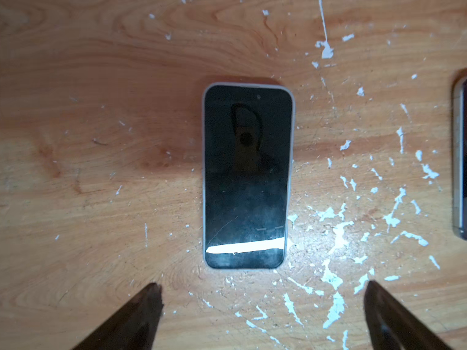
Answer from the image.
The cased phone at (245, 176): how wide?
Measured across, the cased phone at (245, 176) comes to 0.074 m.
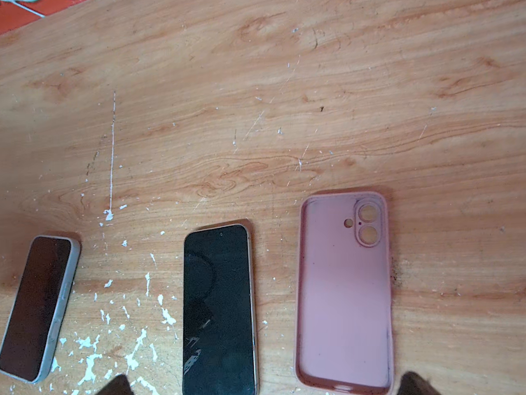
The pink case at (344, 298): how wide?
Measured across, the pink case at (344, 298) comes to 0.075 m.
